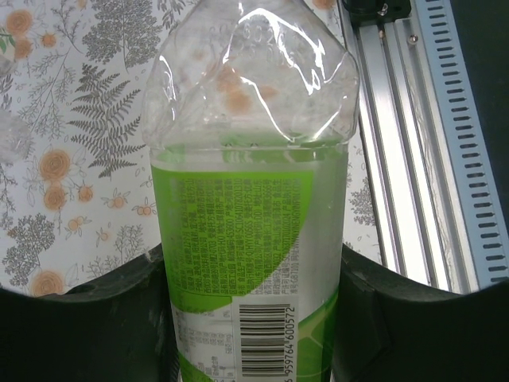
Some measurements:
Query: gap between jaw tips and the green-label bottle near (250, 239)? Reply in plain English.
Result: The gap between the jaw tips and the green-label bottle near (250, 239) is about 3.1 inches.
